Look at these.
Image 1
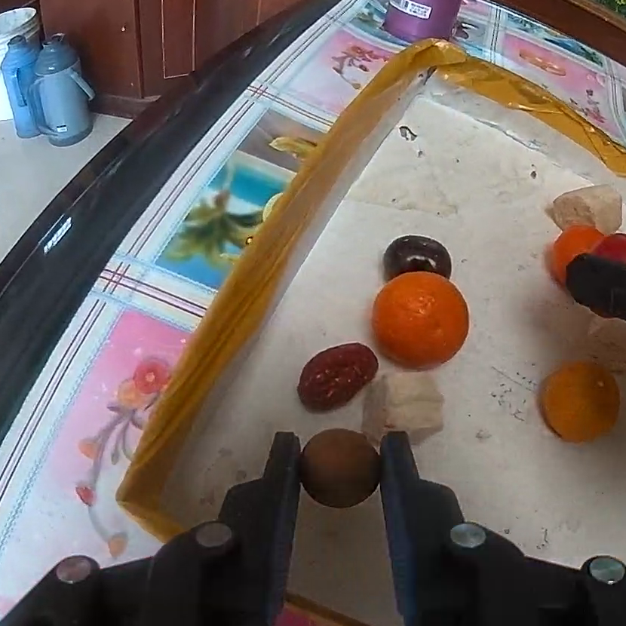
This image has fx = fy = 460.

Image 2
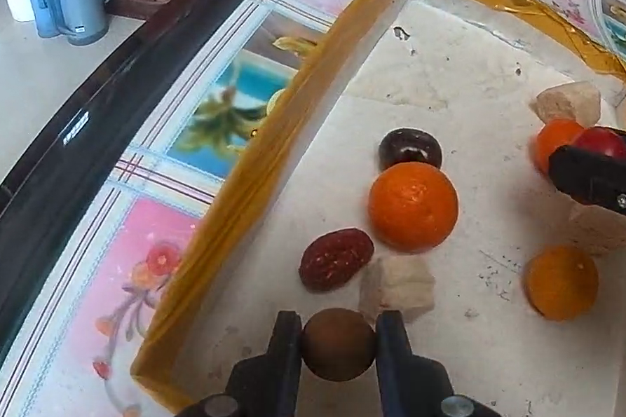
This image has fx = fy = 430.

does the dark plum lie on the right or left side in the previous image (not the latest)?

Right

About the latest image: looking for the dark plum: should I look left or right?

Right

